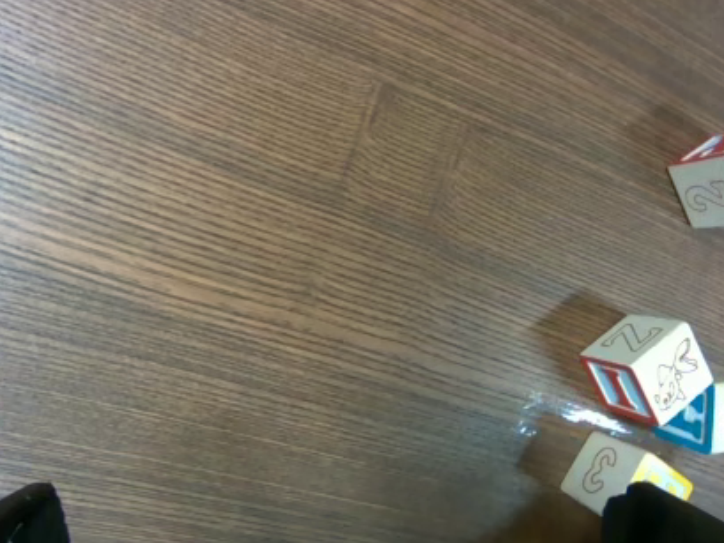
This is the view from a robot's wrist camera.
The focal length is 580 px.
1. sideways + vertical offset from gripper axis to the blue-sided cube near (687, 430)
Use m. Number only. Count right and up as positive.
+0.139, -0.074
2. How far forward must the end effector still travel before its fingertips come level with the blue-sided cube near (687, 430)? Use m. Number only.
0.116
